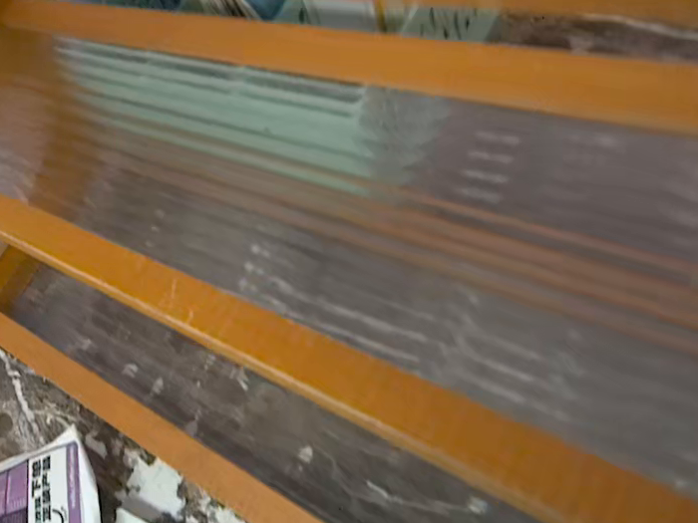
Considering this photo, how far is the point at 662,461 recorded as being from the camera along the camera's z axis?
36.5cm

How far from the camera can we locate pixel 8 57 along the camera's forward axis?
379mm

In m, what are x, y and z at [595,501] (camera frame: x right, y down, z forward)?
(0.058, 0.058, 0.211)

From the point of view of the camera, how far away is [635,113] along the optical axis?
26.0 centimetres

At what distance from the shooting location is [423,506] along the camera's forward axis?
1.214 feet

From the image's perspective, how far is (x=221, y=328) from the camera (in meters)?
0.255

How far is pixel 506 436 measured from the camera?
22.2cm

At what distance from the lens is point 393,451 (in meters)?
0.385

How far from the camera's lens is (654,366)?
1.259ft

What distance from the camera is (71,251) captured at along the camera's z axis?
287mm
